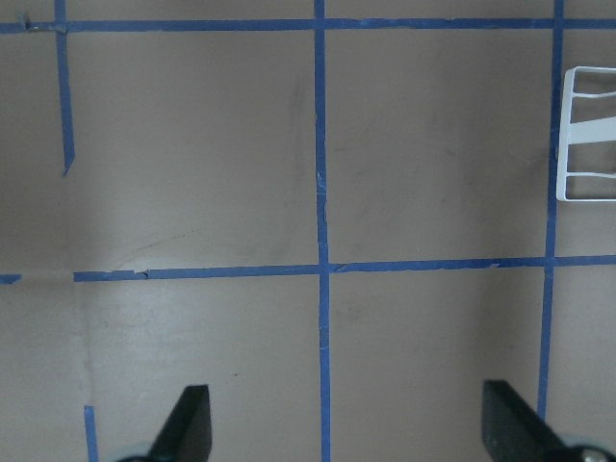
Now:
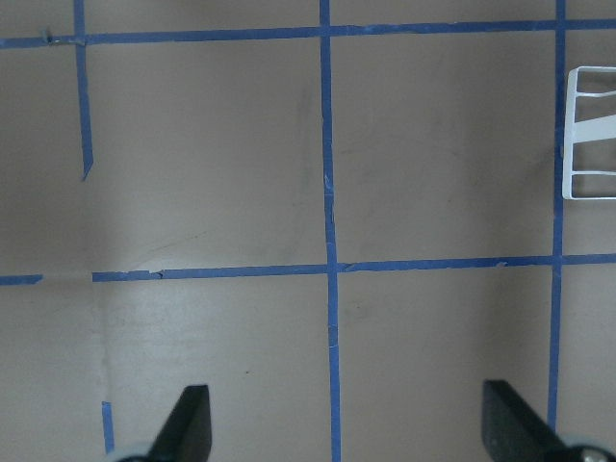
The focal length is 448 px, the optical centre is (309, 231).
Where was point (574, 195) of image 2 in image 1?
[567, 197]
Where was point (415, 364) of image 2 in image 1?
[406, 365]
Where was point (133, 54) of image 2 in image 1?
[117, 43]
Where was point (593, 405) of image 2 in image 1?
[581, 406]
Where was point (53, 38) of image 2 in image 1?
[32, 25]
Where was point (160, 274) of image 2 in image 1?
[145, 274]
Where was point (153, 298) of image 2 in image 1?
[138, 299]
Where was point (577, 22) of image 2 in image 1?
[576, 21]
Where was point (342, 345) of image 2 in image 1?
[333, 346]
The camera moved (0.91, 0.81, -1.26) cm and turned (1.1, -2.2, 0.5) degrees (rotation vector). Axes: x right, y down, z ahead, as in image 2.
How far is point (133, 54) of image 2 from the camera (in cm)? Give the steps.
Match in image 1: (117, 43)
Lens distortion: small
With the camera's turn undone = (117, 43) rotated by (-1.1, 2.2, -0.5) degrees = (137, 57)
Parallax in x = 137 − 133 = 4 px, too small to triangulate
Estimated depth ≈ 44.4 cm
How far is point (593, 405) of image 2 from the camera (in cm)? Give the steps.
Match in image 1: (581, 406)
Lens distortion: small
With the camera's turn undone = (581, 406) rotated by (-1.1, 2.2, -0.5) degrees = (609, 418)
Parallax in x = 609 − 593 = 16 px
Pixels from centre = 609 − 309 = 300 px
Depth = (focal length × move right − pixels from centre × move ahead) ÷ parallax = (448 × 0.91 − 300 × (-1.26)) ÷ 16 = (407.68 − (-378)) ÷ 16 = 785.68 ÷ 16 = 49.1 cm
